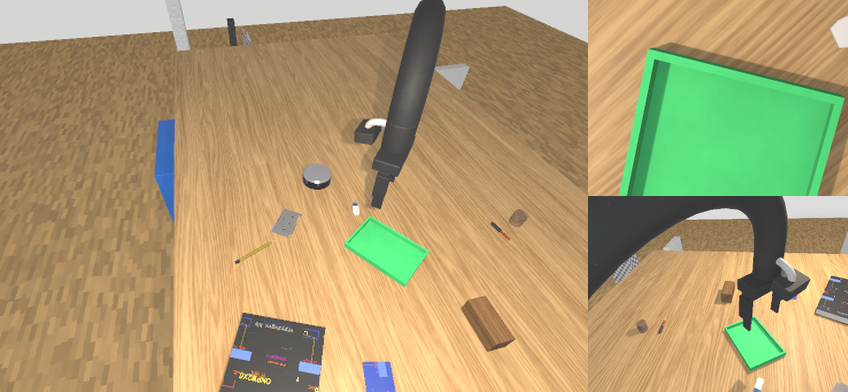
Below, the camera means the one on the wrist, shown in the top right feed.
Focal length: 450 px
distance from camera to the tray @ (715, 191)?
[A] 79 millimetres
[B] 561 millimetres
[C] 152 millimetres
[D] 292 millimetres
D
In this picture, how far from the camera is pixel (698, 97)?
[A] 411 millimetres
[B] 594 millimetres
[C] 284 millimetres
C
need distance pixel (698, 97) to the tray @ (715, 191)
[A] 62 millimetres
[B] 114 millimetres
A
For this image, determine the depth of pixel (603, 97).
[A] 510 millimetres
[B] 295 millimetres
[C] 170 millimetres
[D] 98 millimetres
B
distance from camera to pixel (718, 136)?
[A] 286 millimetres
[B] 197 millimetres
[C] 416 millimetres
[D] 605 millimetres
A
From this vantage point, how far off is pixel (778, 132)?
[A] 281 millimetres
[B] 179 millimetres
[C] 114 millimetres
A
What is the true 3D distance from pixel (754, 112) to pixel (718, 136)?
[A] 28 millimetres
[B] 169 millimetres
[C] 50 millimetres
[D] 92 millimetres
A
